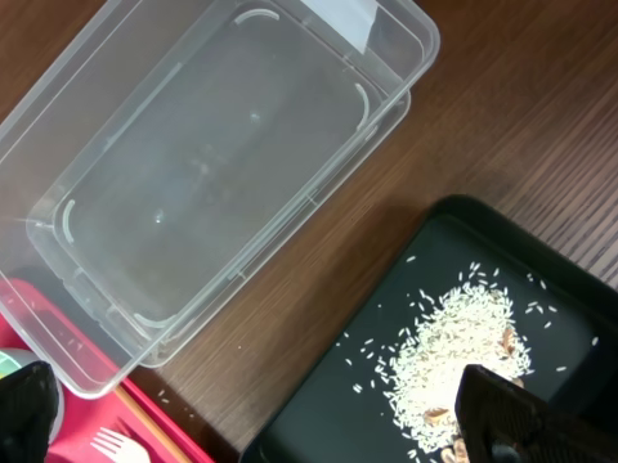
1. how to center the jaws on the fork? left or right, up or down, how much
left by 12.5 cm, down by 24.7 cm
2. How far ahead of the fingertips, along the gripper's axis, is the fork?
17.7 cm
